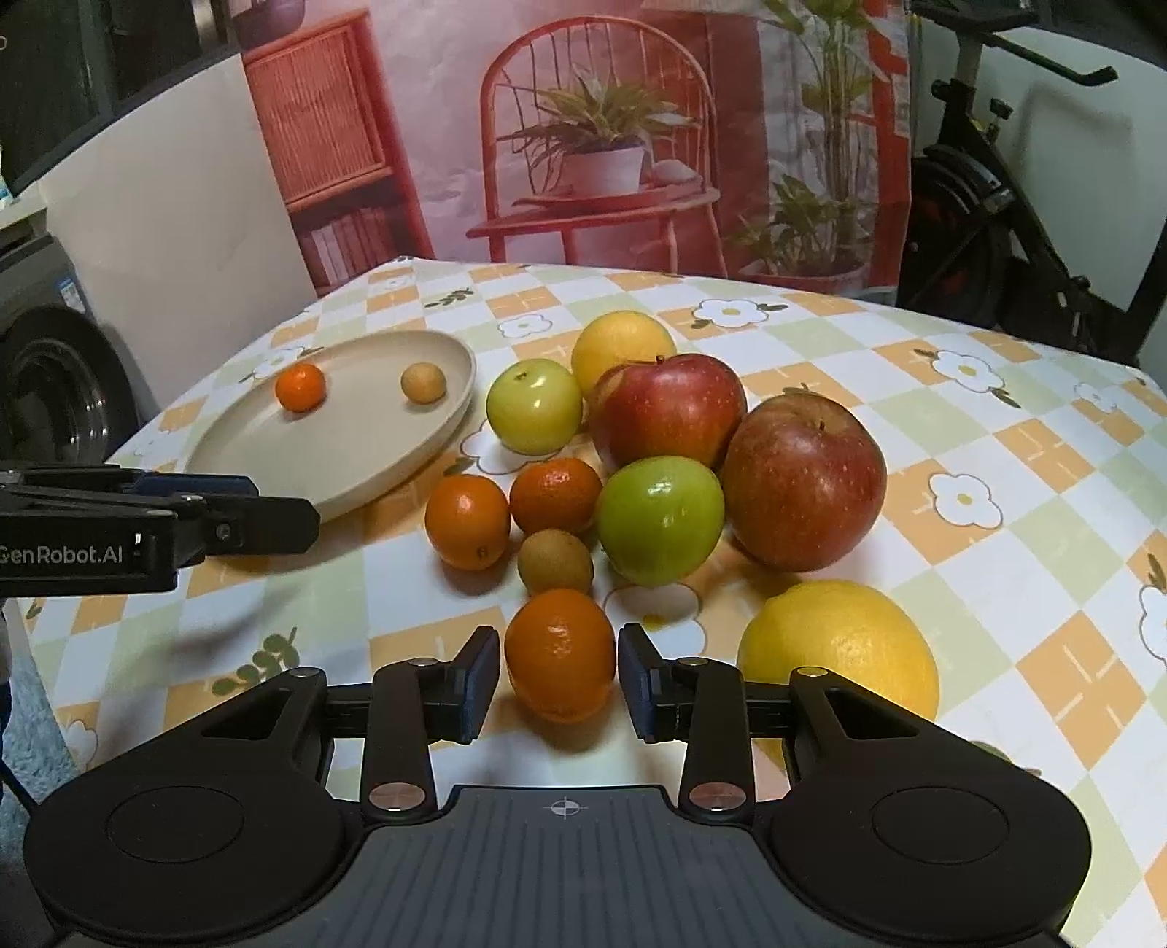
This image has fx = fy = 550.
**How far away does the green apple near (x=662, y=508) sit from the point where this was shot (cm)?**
~17.9 centimetres.

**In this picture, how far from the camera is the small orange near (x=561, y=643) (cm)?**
~13.2 centimetres.

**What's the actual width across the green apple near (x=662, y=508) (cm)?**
~4.5 centimetres.

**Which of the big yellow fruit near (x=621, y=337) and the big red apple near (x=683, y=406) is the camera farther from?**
The big yellow fruit.

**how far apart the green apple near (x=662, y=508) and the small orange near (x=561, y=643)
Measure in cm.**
~6.7 centimetres.

